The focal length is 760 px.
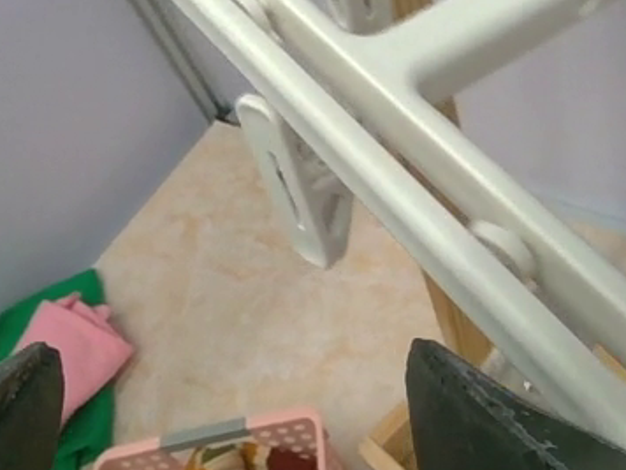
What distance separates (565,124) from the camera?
0.672m

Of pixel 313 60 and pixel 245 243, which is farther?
pixel 245 243

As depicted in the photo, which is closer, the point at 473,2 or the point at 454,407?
the point at 454,407

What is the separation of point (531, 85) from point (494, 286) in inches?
22.57

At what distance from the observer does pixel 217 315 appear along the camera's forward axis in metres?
0.805

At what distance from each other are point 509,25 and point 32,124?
0.804 m

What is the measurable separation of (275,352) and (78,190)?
1.213 feet

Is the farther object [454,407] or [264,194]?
[264,194]

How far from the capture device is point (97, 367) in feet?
2.517

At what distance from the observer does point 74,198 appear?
0.946 metres

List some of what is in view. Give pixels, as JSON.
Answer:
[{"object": "white plastic grid-frame hanger", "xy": [468, 34]}, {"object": "dangling white clip", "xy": [296, 182]}]

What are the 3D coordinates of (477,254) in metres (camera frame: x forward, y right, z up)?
(0.132, 0.028, -0.003)

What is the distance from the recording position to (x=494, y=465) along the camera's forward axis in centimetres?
9.9

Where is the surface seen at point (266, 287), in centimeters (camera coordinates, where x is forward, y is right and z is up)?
(80.6, -5.1, -5.6)

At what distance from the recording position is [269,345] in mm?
756

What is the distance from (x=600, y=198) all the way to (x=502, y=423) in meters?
0.664

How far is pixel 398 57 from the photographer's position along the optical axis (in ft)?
0.525

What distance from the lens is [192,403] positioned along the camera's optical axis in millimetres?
747
